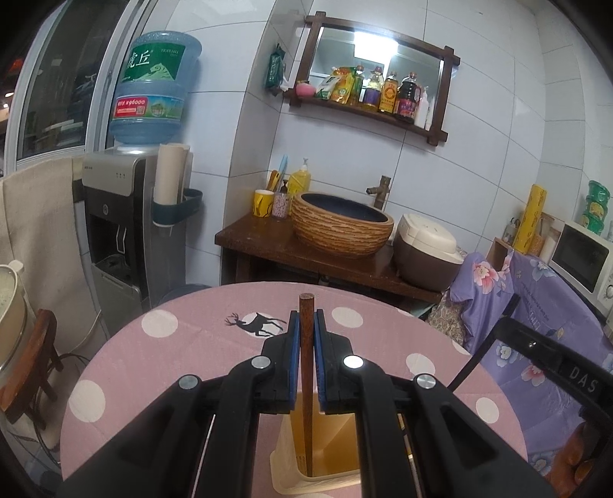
### Which is farther out, point (x=389, y=186) or point (x=264, y=86)?
point (x=389, y=186)

### distance from point (x=389, y=186) to point (x=436, y=154)? Answer in centimetres. Digits only.
31.5

### Depth of point (x=263, y=187) from the viewer? Answer in centimetres. Digits only.
108.0

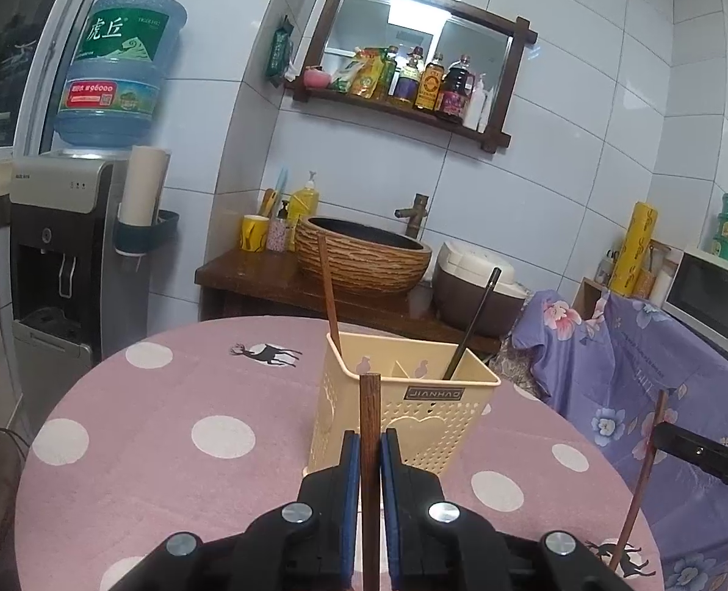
### Which is farther out, point (x=406, y=543) or point (x=285, y=245)?
point (x=285, y=245)

### distance from point (x=285, y=245) to point (x=406, y=543)? Answer in centimetres. Digits only.
115.5

### Depth of point (x=680, y=238) from the viewer? Answer in centimetres. Digits only.
101.0

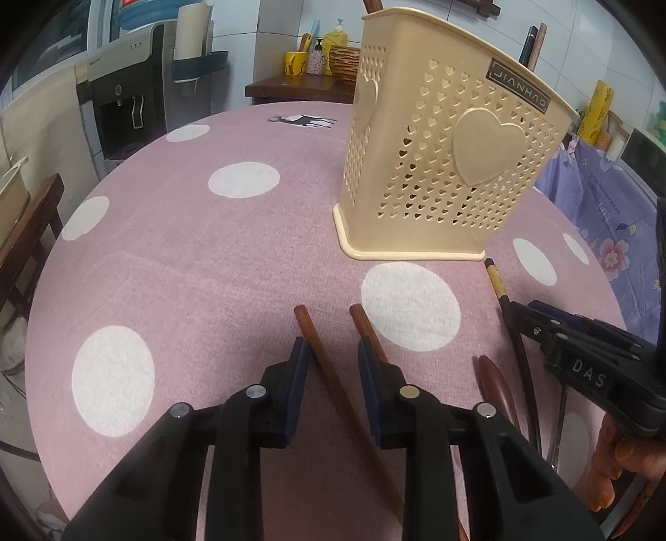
### Which is farther out, point (x=329, y=497) or point (x=404, y=348)?
point (x=404, y=348)

### distance from point (x=329, y=497) to point (x=436, y=198)? Answer in centimetres. Digits only.
17.5

### Depth of point (x=144, y=168) from the viewer? Answer in centimetres. Digits only.
22.3

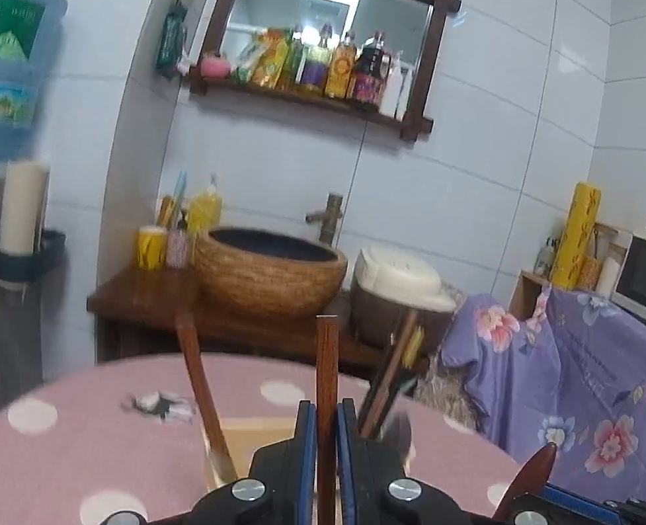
### Which is farther out, point (x=539, y=439) or point (x=326, y=492)?
point (x=539, y=439)

### distance from point (x=208, y=25) to point (x=81, y=6)? Answer in centimetres. Digits only.
45.8

### Depth of point (x=15, y=497) from the viewer? Answer in centimetres. Digits only.
26.4

